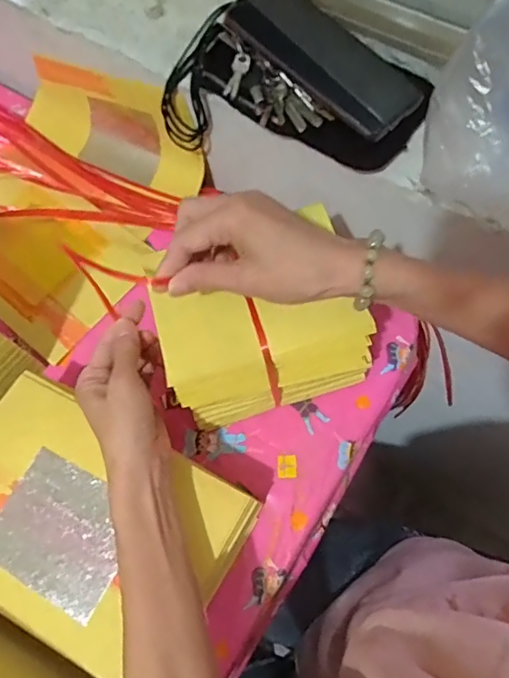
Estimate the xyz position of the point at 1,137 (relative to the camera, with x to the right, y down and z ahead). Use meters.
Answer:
(-0.297, -0.236, 0.606)

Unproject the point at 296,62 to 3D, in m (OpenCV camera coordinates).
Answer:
(0.043, -0.282, 0.527)

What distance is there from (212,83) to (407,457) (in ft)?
2.76

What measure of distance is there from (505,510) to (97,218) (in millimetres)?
940

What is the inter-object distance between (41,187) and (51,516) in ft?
1.27

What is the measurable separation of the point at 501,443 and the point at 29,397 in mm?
871

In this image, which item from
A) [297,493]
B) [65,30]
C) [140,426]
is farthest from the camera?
[65,30]

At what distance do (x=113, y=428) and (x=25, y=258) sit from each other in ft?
0.97

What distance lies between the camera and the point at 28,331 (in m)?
0.54

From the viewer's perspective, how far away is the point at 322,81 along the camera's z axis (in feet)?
1.73

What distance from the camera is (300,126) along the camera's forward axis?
440mm

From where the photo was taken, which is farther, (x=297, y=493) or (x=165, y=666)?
(x=297, y=493)

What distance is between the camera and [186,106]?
1.703ft

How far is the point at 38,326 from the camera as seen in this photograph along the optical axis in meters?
0.55

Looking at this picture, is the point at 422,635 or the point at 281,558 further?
the point at 281,558

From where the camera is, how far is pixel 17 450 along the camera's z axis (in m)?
0.43

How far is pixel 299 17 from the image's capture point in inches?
19.62

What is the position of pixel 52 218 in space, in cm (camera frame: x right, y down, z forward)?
(-23.0, -13.7, 58.8)

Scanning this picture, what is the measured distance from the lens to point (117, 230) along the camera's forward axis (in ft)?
1.92

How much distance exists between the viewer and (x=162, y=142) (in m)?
0.58

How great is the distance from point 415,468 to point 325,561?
548mm

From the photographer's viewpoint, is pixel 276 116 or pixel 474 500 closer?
pixel 276 116

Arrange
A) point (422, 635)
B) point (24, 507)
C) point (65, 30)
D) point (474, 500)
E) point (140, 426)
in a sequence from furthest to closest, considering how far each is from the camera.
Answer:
point (474, 500) > point (65, 30) > point (24, 507) > point (140, 426) > point (422, 635)
